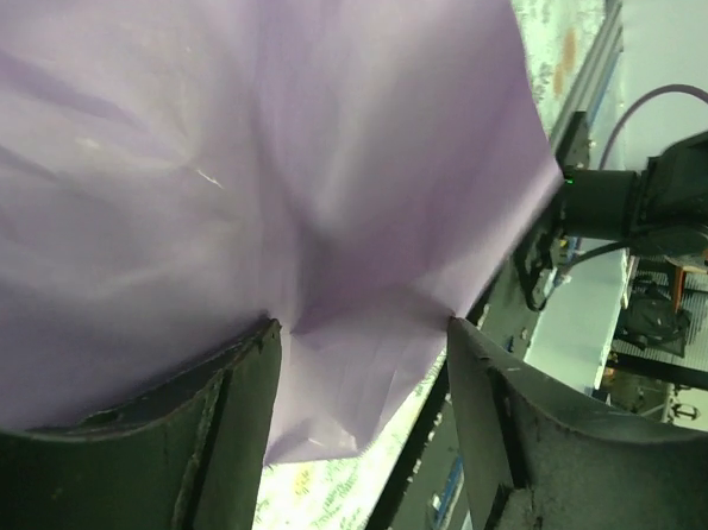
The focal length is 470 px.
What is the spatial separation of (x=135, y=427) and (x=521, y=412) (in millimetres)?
61

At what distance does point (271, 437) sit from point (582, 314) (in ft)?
1.833

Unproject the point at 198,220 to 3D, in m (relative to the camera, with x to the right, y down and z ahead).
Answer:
(-0.047, -0.013, 0.141)

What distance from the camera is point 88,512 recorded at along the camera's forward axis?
0.054 meters

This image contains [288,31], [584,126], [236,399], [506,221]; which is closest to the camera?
[236,399]

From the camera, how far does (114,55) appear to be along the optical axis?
0.118 metres

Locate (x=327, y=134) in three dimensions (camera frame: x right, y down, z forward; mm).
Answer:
(-9, -46, 167)

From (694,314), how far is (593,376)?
359.8 centimetres

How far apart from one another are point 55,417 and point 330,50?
13.8 centimetres

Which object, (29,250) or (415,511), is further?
(415,511)

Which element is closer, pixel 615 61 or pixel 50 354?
pixel 50 354

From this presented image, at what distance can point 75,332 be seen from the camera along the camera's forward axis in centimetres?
12.0

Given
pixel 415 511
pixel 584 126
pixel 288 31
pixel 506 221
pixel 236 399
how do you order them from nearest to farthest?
pixel 236 399 → pixel 288 31 → pixel 506 221 → pixel 415 511 → pixel 584 126

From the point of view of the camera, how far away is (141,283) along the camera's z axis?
0.429 feet

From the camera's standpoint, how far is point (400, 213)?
176 millimetres

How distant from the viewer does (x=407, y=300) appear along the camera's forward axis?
0.583 ft

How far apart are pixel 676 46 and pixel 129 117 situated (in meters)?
0.675

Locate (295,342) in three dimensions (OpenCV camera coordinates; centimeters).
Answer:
(-2.2, 3.0, 17.9)

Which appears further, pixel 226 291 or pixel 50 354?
pixel 226 291

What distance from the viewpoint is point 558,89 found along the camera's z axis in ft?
1.344

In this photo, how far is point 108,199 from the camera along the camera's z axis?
121mm

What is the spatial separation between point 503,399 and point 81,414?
0.354 ft

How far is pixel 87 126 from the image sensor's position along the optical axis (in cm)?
11.5
